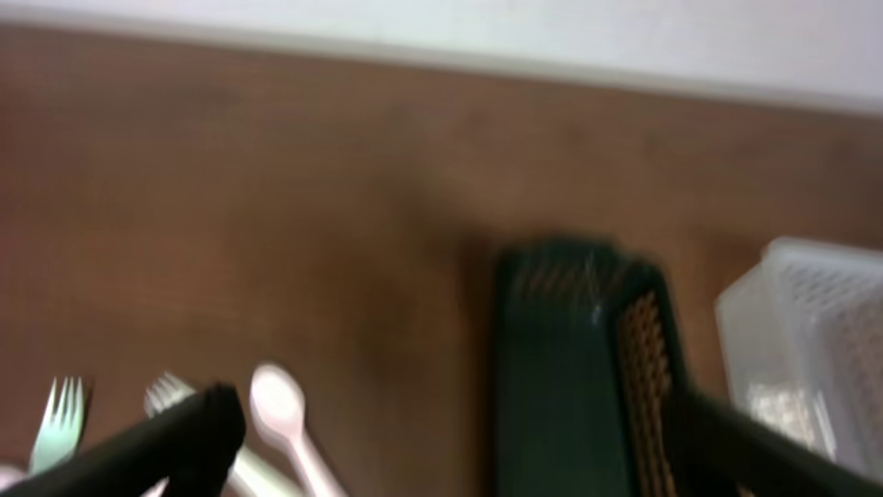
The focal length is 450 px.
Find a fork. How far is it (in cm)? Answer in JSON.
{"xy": [60, 432], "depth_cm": 31.3}
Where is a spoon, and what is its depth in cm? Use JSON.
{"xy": [278, 395], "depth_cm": 33.7}
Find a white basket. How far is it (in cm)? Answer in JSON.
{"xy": [802, 308], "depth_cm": 40.8}
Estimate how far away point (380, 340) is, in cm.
37.1
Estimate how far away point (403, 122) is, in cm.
48.9
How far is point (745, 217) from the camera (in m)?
0.471
